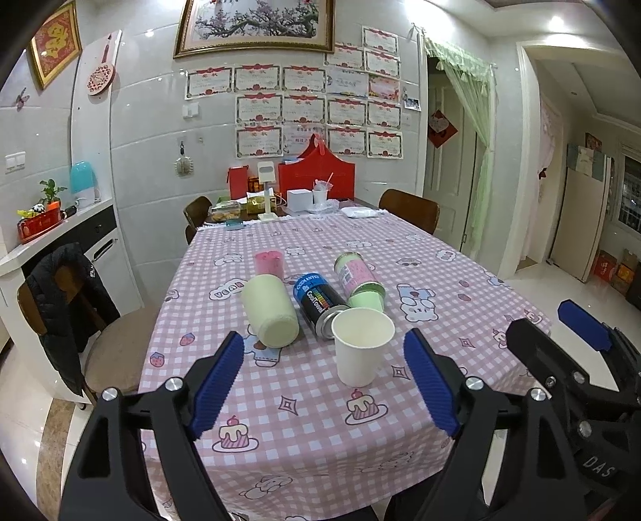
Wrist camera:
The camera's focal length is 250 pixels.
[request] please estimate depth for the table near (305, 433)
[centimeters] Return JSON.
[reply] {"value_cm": 23.2}
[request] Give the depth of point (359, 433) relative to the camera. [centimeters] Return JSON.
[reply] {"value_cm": 23.1}
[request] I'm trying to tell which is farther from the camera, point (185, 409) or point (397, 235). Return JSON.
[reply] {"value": "point (397, 235)"}
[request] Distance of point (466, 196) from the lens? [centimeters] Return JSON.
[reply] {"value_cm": 212.1}
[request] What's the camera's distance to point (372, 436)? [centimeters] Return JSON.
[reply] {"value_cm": 22.7}
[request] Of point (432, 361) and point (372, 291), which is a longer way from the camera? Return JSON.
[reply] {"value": "point (372, 291)"}
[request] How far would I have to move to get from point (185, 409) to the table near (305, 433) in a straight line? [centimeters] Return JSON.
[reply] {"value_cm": 21.8}
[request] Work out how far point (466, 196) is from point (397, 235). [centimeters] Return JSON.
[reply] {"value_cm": 188.5}
